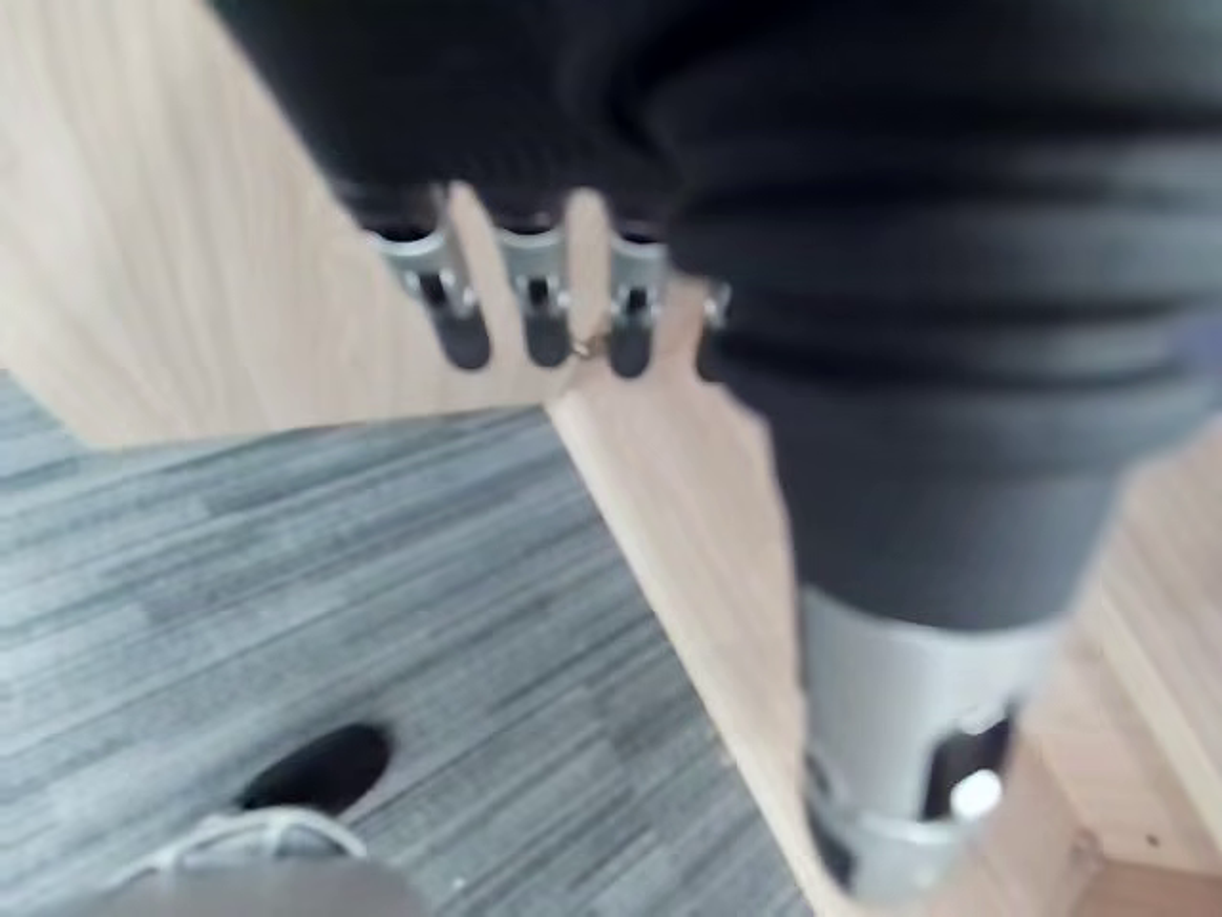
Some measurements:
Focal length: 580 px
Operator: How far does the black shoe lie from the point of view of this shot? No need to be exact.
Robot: 51 cm
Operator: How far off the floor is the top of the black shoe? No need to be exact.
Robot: 3 cm
